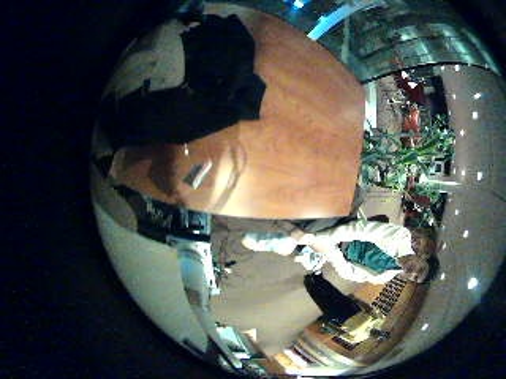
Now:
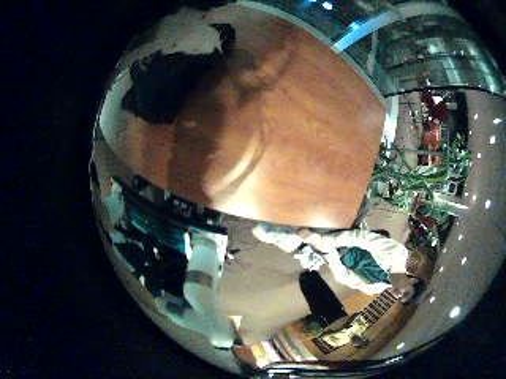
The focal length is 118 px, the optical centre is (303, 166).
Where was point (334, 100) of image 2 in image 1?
[314, 82]
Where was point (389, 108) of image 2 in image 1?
[368, 94]
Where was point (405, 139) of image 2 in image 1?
[386, 126]
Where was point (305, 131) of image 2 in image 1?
[288, 112]
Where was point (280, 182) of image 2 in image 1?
[266, 169]
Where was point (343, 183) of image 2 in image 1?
[335, 167]
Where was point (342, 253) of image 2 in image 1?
[343, 248]
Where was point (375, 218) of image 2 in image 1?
[370, 206]
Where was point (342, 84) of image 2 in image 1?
[320, 67]
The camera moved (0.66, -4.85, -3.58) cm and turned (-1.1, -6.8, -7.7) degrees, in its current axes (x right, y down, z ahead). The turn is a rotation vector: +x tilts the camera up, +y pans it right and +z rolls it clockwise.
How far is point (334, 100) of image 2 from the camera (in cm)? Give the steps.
In image 1: (314, 82)
Lens distortion: too large to triangulate
Estimated depth ≈ 34.4 cm
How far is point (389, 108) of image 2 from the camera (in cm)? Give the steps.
In image 1: (368, 94)
Lens distortion: too large to triangulate
Estimated depth ≈ 95.5 cm
